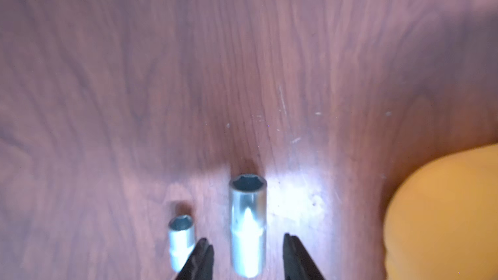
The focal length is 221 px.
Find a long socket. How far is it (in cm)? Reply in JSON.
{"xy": [247, 223], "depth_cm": 11.1}
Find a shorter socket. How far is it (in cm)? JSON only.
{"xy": [181, 239], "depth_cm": 11.8}
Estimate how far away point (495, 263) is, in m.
0.064
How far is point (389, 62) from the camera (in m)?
0.111
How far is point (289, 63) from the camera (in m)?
0.111
